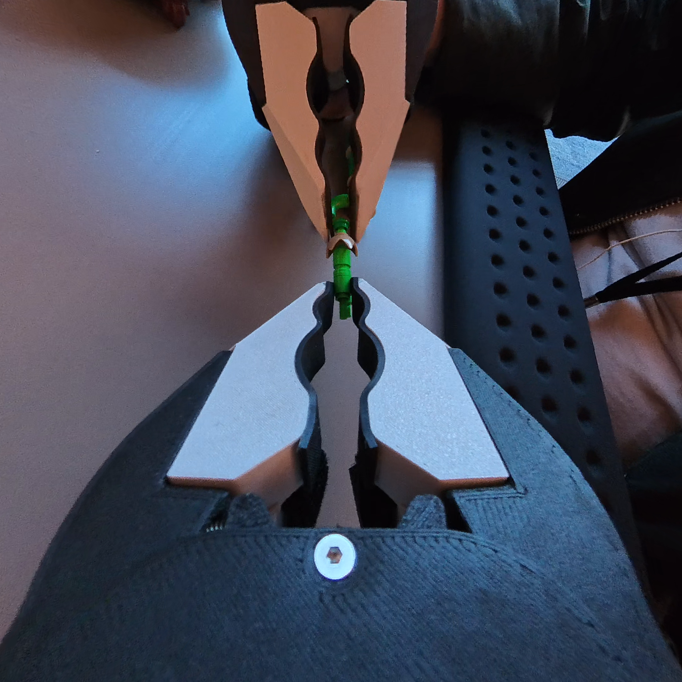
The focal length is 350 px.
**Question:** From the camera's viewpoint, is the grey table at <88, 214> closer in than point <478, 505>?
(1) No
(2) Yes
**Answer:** (1)

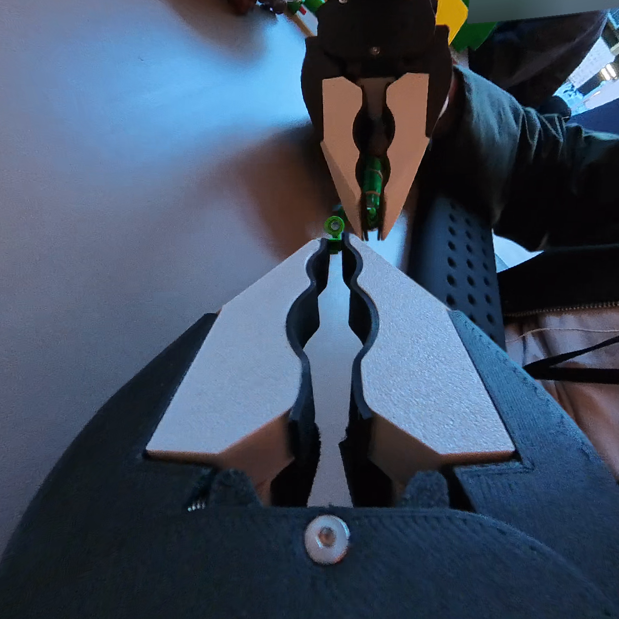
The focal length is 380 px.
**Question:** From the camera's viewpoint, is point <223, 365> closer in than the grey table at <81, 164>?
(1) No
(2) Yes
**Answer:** (2)

